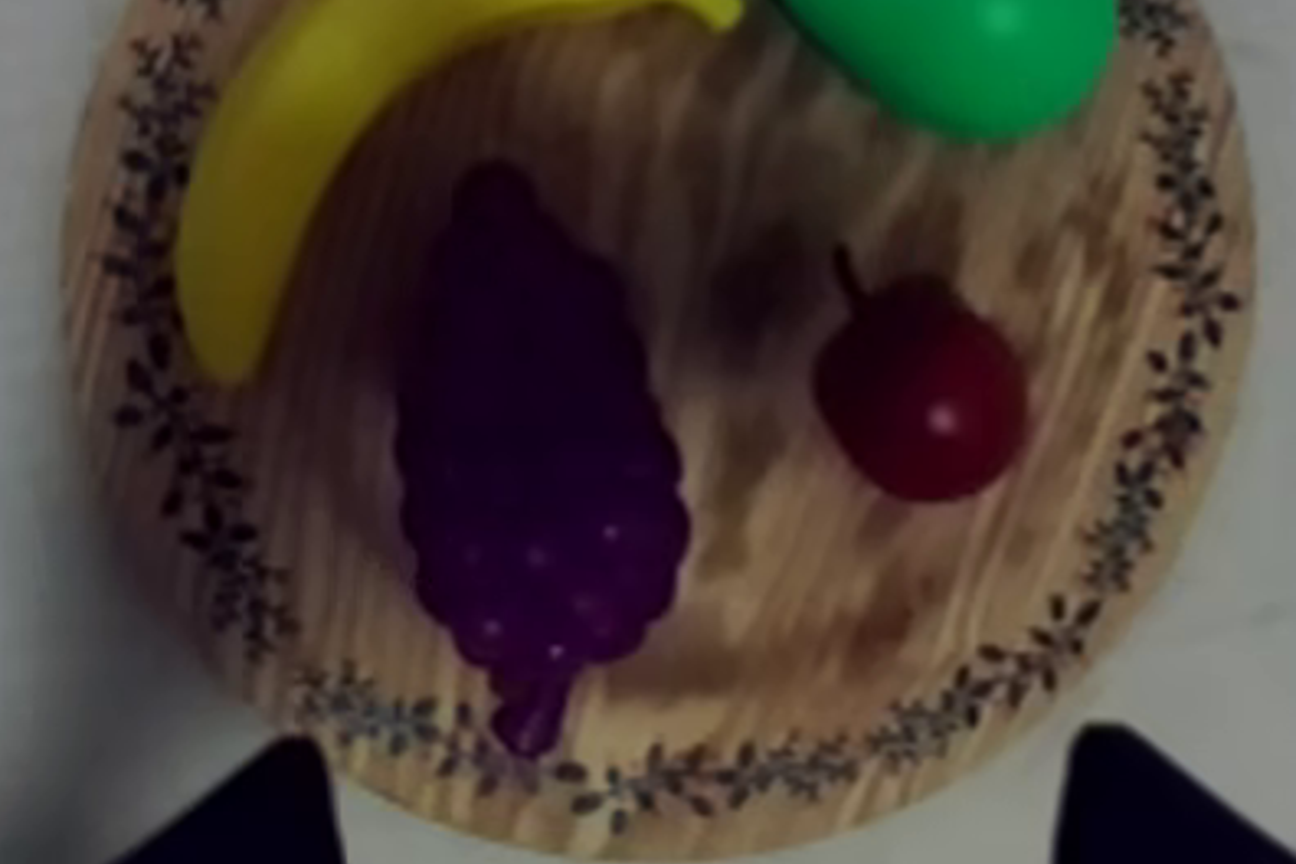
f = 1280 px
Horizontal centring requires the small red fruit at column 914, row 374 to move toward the left.
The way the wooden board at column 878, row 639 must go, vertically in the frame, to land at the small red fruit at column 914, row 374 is up.
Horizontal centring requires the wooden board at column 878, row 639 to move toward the left.
